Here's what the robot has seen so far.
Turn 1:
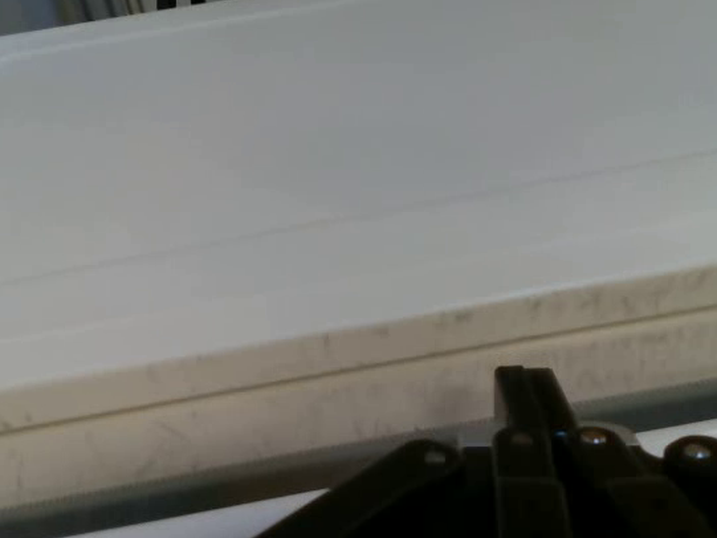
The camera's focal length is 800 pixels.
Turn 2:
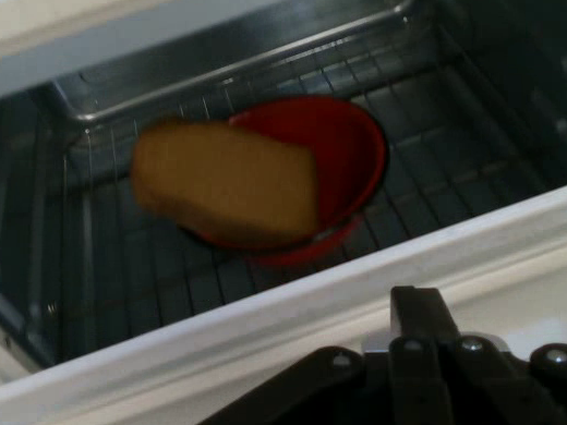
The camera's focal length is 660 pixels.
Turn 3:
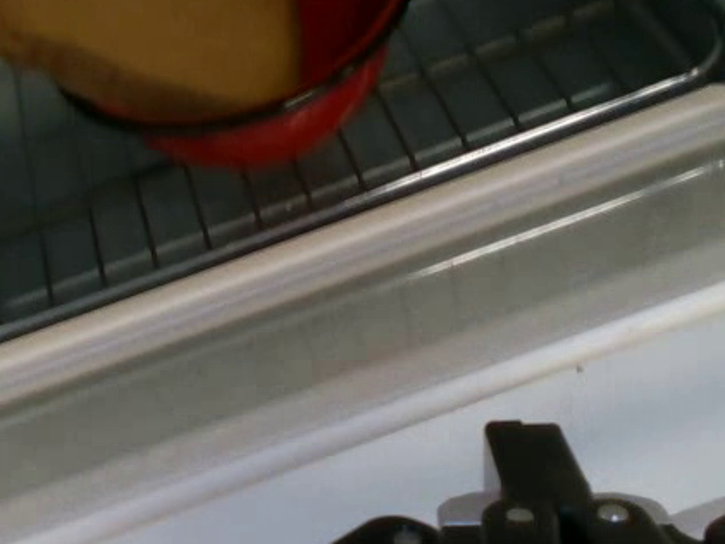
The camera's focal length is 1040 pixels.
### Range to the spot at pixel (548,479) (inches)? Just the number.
5.9

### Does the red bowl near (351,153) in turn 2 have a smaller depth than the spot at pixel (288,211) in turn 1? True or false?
false

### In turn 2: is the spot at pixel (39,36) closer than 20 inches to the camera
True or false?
true

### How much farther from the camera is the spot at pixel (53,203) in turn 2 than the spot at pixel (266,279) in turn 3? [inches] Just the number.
5.8

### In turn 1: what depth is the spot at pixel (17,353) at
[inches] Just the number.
9.4

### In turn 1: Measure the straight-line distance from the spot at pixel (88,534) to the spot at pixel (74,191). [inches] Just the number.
5.9

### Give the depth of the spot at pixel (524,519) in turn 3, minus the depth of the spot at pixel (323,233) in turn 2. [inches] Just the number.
-11.6

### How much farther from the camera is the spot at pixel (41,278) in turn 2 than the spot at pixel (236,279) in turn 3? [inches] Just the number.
3.0

